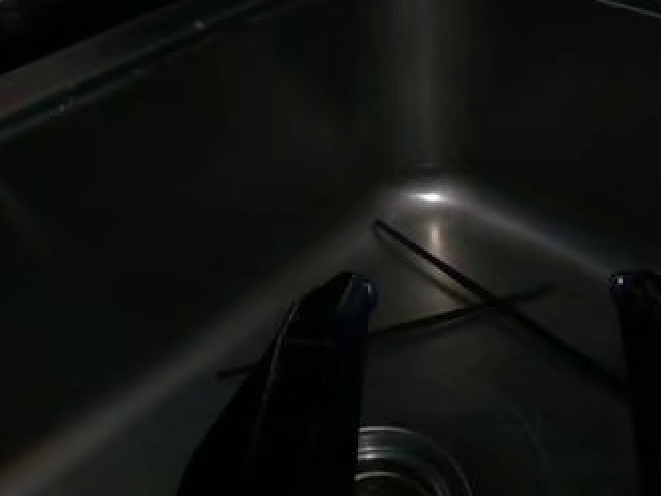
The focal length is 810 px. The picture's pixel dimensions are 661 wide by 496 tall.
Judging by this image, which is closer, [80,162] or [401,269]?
[80,162]

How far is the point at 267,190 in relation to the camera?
528mm

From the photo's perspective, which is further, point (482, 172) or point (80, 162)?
point (482, 172)

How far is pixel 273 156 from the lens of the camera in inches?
20.40

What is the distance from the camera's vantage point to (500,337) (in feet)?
1.727

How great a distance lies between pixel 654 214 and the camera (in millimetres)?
497

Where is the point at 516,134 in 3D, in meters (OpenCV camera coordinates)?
(0.128, -0.078, 0.542)

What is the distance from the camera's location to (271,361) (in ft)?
0.303

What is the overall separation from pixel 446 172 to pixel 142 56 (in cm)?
23.9

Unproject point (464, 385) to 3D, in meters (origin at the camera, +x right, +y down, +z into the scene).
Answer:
(0.085, 0.086, 0.505)

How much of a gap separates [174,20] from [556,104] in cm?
24.1

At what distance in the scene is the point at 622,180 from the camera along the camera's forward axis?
50.2cm

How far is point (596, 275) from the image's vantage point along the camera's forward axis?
53.8 cm

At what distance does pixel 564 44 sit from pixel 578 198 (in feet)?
0.355

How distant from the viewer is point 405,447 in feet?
1.576

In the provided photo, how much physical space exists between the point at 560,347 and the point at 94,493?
289 millimetres

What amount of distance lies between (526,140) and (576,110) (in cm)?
4.7

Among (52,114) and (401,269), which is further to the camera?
(401,269)

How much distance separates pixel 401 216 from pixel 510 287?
98mm

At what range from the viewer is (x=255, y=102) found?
1.617 feet

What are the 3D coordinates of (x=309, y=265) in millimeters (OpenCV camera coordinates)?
(-14, 12, 573)
